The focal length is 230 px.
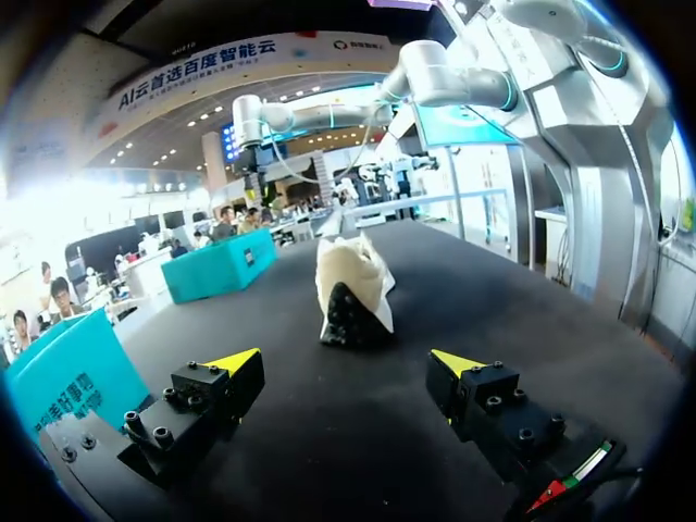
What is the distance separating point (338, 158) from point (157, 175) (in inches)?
227.53

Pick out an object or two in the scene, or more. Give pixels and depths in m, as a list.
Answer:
- shoe (353, 287): 0.253 m

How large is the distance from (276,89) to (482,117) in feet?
23.693

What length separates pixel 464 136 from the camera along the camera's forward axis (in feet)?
4.239

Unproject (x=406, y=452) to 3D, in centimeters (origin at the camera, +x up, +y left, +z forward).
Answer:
(-13.6, -4.4, 12.3)

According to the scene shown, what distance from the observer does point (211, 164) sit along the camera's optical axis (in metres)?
6.086

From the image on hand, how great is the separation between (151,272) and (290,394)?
155.9 cm

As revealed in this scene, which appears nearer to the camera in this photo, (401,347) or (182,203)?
(401,347)

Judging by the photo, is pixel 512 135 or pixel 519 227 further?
pixel 519 227

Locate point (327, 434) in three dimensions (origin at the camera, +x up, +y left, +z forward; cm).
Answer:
(-14.0, 1.5, 15.5)

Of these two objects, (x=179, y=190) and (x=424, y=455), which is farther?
(x=179, y=190)

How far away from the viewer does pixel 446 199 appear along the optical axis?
2.034 metres

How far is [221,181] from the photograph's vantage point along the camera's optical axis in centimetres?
630.4

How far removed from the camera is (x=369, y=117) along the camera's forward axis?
2.457ft

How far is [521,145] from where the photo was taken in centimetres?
131.2

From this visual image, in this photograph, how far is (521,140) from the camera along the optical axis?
1.479 ft

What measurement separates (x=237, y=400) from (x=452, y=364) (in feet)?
0.308

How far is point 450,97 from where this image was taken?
0.391 metres
